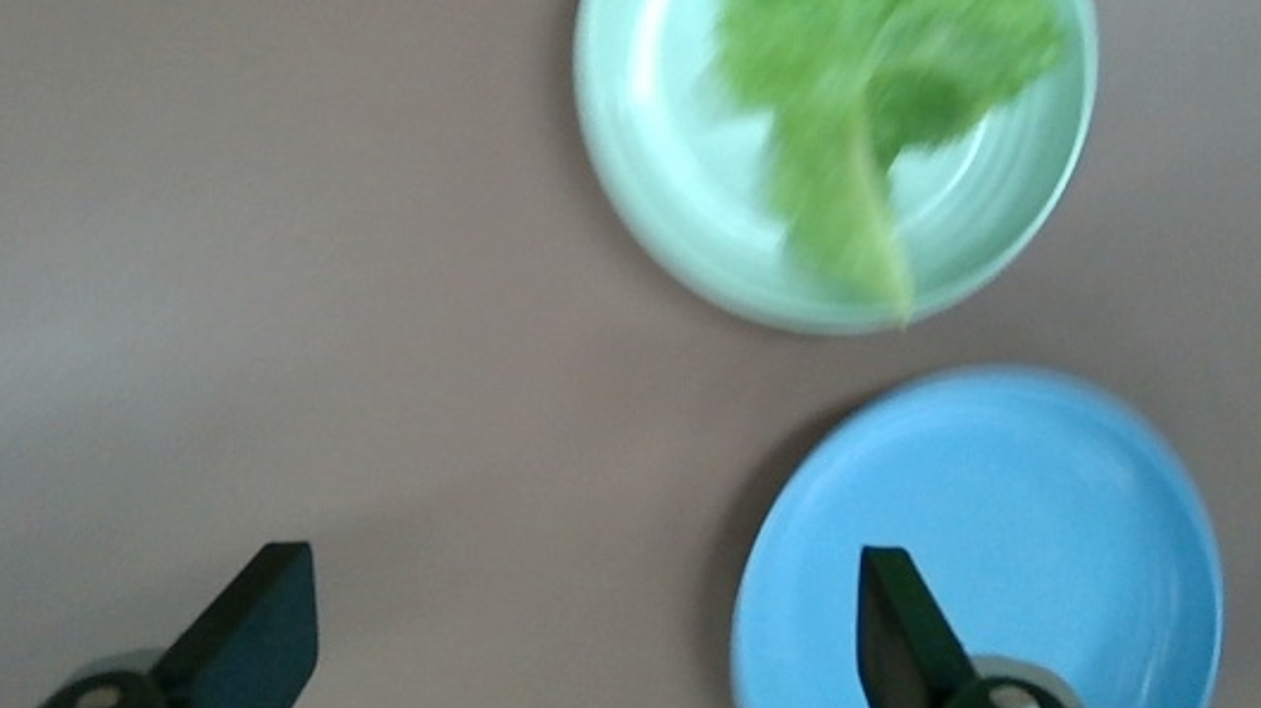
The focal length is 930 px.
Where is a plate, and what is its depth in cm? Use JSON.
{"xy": [1052, 523], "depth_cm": 36.8}
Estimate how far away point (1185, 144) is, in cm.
38.6
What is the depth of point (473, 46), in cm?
35.2
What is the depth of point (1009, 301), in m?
0.38
